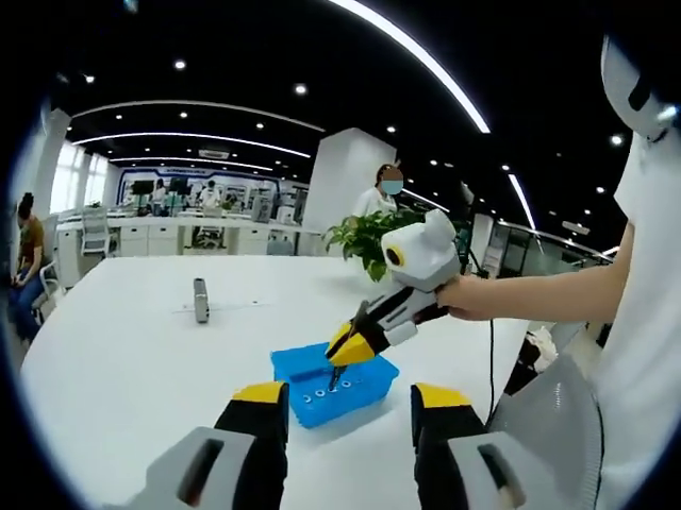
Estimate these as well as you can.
Does the camera see point (353, 165) from a shorter distance than point (199, 205)? Answer yes or no.
Yes
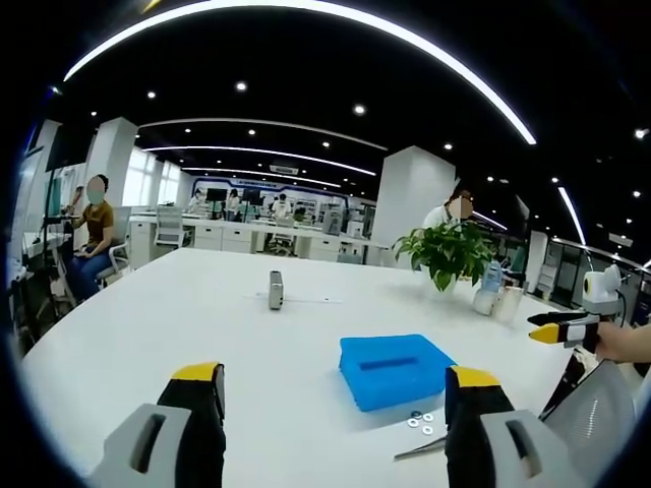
Does the camera see point (287, 410) from a shorter distance than point (252, 142)? Answer yes or no.
Yes
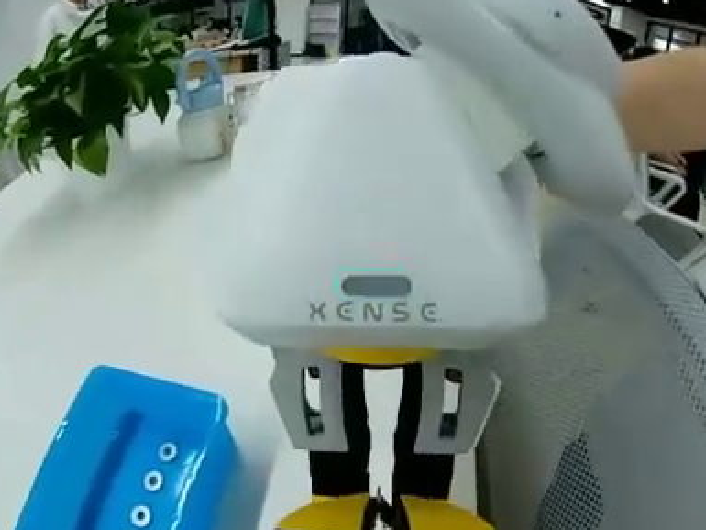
Does the camera see point (270, 35) from a shorter distance than point (545, 380)? Answer yes or no.
No
